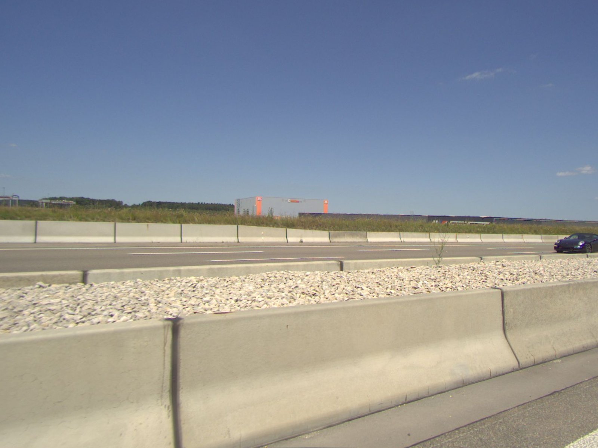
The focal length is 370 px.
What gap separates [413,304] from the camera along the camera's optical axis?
11.2 ft

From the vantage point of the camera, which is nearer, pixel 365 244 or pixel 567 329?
pixel 567 329

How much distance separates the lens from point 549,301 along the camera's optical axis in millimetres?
4538

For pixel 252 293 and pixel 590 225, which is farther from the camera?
pixel 590 225

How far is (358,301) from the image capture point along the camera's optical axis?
322 cm

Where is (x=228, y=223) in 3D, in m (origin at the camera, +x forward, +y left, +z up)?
(23.91, 4.55, 0.06)

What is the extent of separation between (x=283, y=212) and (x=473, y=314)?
26.8m

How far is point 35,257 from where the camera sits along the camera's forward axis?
41.3ft

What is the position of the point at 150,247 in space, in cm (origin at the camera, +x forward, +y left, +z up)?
(1765, 700, -108)

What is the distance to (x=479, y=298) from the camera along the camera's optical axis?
12.9 feet

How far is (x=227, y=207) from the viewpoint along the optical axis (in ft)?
92.2

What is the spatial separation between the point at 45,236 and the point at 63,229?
83cm

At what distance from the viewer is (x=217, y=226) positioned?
2360 cm

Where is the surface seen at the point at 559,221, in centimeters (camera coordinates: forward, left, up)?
(5063, -3687, 26)

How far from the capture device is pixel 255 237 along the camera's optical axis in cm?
2460

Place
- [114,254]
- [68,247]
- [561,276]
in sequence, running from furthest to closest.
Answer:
[68,247] > [114,254] > [561,276]

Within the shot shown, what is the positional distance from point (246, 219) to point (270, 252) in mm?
11939

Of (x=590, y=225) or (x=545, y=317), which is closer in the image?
(x=545, y=317)

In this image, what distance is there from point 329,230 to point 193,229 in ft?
32.3

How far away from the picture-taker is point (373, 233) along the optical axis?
29.4m

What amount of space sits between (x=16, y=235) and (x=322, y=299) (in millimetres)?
20768

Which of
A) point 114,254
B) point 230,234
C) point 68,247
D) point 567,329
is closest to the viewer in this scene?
point 567,329

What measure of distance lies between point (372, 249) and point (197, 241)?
1016cm
